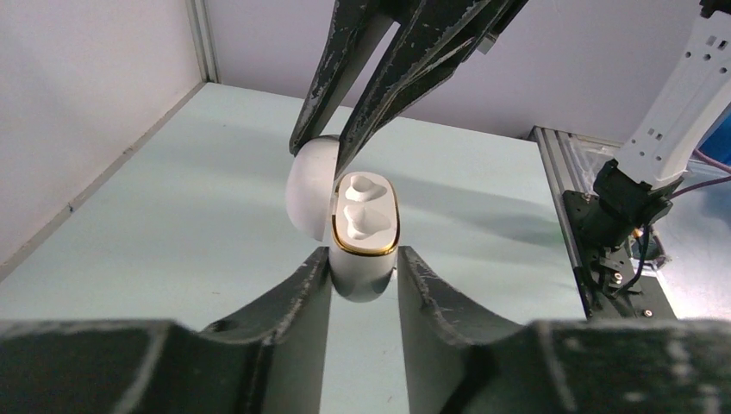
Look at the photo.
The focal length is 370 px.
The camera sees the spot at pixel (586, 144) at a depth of 0.777 m.
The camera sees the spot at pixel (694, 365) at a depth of 0.031 m.
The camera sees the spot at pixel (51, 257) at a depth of 0.452 m.
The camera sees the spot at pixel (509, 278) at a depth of 0.509 m.
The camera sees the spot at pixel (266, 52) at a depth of 0.779 m.
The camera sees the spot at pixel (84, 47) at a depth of 0.503 m.
